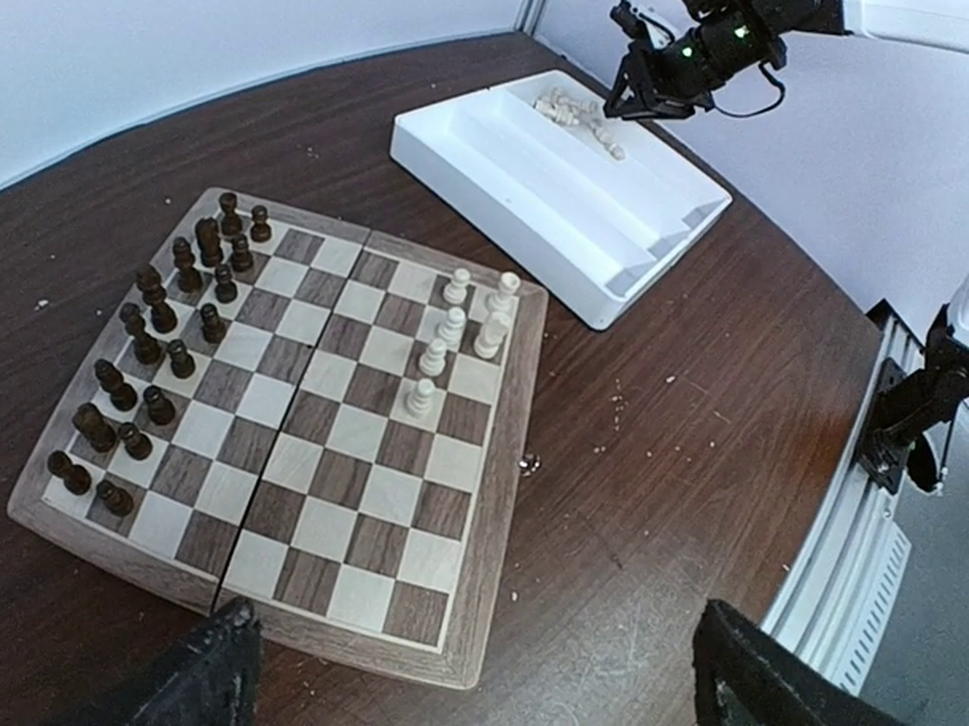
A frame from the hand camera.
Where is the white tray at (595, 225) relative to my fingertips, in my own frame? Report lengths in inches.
4.2in right, then 0.1in up, then 16.9in forward
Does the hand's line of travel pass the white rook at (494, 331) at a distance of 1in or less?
no
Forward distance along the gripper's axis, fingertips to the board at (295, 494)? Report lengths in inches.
6.2in
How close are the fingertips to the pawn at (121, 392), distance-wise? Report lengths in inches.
10.6in
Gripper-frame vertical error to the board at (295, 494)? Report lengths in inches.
3.8in down
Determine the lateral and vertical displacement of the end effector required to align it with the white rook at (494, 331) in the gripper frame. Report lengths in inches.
0.3in right, then 1.5in down
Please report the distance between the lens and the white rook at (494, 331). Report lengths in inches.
13.5in
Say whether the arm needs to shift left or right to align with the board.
left
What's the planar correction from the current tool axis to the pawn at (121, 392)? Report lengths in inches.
8.1in left, then 1.5in down
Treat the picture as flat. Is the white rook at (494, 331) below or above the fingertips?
above
